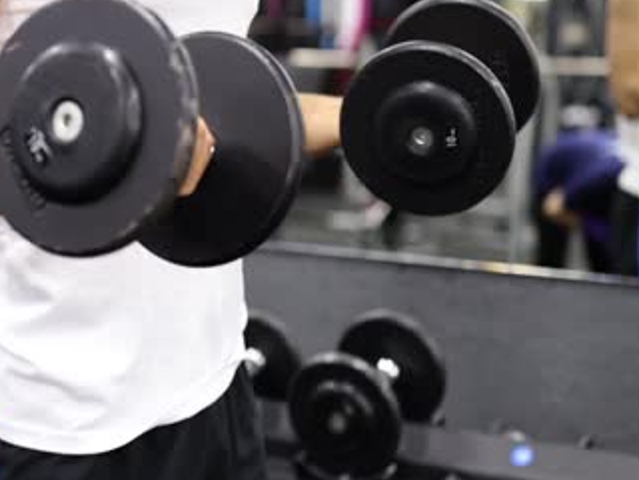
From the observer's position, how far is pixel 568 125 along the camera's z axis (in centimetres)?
227

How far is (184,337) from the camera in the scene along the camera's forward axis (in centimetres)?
112

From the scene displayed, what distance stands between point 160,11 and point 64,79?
28cm

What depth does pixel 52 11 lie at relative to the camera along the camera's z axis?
83 centimetres

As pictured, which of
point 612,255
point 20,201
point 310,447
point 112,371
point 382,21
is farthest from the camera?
point 382,21

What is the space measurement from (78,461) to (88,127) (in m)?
0.38

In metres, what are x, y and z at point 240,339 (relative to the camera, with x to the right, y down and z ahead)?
(-0.07, 0.09, 1.22)

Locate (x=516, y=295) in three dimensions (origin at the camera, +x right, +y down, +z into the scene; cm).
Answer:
(31, 9, 209)

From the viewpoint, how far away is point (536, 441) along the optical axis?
6.20 feet

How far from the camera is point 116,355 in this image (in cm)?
107

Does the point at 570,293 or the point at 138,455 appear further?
the point at 570,293

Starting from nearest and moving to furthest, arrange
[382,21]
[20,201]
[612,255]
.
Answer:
[20,201]
[612,255]
[382,21]

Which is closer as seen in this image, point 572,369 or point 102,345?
point 102,345

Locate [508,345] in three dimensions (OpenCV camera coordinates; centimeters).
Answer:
(30, 17, 210)

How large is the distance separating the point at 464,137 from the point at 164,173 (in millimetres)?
387

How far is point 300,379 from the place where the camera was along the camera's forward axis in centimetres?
179

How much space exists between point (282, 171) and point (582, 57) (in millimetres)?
1389

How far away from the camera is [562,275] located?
2070 millimetres

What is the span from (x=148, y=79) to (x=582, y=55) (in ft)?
4.93

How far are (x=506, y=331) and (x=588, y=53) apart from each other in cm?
48

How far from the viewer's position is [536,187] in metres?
2.29

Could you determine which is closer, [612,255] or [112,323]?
[112,323]

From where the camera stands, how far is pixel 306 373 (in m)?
1.79
